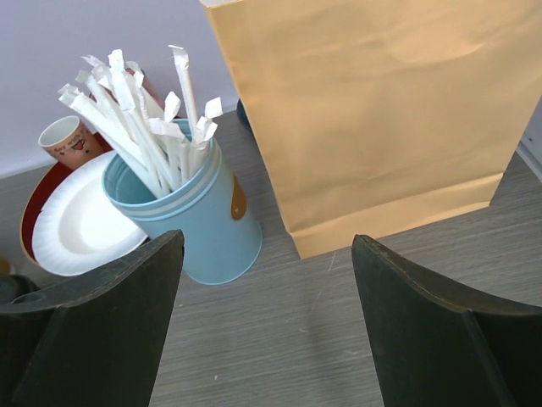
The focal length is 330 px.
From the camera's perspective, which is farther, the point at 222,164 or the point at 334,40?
the point at 222,164

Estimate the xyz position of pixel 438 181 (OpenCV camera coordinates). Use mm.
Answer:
(153, -20, 304)

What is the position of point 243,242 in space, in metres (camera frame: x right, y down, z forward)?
(-0.031, 0.041, 0.353)

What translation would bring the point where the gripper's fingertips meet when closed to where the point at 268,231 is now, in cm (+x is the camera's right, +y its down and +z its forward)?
(-0.1, 1.6, 25.6)

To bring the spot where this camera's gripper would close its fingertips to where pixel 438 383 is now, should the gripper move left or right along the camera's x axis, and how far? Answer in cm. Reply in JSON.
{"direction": "right", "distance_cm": 4.1}

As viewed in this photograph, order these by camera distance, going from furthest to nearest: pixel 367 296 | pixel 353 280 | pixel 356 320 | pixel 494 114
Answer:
pixel 353 280 → pixel 356 320 → pixel 494 114 → pixel 367 296

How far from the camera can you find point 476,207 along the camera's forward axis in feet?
1.147

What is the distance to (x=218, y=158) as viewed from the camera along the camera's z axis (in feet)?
0.953

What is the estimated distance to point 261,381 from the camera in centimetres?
30.7

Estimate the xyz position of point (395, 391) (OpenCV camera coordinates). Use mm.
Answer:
(37, 56, 99)

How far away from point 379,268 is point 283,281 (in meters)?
0.257

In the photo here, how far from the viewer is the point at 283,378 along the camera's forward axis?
0.304m

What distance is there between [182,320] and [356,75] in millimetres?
303

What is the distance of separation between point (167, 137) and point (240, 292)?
0.198 metres

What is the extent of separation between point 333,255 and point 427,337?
289mm

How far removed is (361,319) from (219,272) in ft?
0.502

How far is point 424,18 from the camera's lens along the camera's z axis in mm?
179

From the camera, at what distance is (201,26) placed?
0.497m

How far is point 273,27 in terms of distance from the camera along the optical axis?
0.171m

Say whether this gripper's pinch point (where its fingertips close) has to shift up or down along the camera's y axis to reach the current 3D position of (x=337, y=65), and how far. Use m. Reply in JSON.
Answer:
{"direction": "up", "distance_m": 0.097}

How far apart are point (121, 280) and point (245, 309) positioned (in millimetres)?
278

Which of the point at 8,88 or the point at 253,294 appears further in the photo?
the point at 8,88

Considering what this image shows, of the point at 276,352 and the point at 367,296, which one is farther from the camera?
the point at 276,352

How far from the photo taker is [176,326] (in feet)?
1.183

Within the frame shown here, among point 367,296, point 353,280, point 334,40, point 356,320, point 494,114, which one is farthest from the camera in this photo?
point 353,280

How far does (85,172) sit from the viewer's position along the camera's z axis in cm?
49.6

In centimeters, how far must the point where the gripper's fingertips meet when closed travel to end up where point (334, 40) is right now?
11.6
